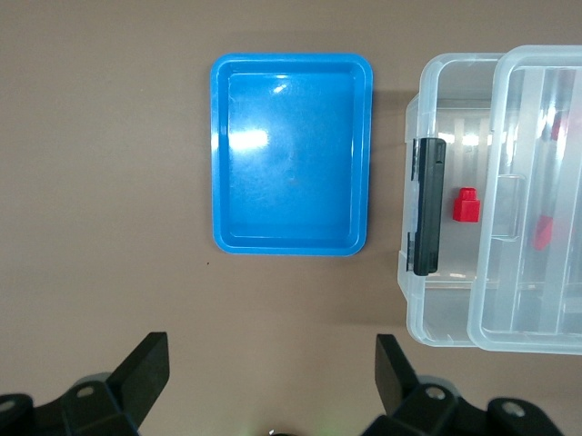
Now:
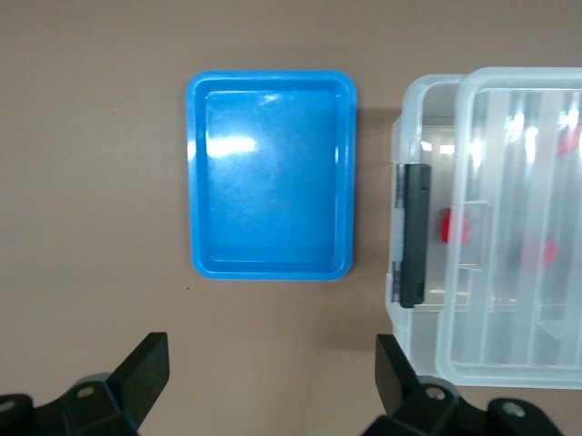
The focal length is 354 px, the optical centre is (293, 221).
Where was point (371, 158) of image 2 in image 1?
[386, 139]
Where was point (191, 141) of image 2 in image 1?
[214, 120]
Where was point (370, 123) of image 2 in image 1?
[385, 105]
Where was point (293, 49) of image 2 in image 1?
[312, 33]
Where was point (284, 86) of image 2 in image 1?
[303, 69]
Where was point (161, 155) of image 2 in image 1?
[184, 135]
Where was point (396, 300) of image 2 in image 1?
[410, 269]
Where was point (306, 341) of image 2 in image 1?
[321, 315]
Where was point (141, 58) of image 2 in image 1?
[167, 41]
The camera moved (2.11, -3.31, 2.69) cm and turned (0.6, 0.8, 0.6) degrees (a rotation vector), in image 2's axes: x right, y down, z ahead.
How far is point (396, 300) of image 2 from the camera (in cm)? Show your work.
Match in image 1: (410, 269)
Lens distortion: small
With the camera's turn undone = (410, 269) rotated by (-0.6, -0.8, -0.6) degrees = (405, 271)
Shift in y = 271 - 300 = -29 px
Pixels from centre = 271 - 221 = 50 px
Depth = (focal length * move down - pixels from centre * move ahead) / shift = (354 * (-3.31) - 50 * 2.69) / (-29) = (-1171.74 - 134.5) / (-29) = -1306.24 / (-29) = 45.0 cm
